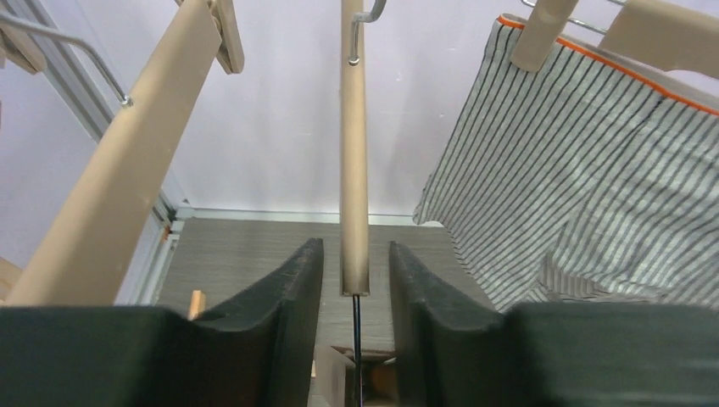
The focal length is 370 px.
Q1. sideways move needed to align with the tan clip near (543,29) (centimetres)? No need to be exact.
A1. 11 cm to the right

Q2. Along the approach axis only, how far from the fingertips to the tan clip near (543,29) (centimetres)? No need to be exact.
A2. 13 cm

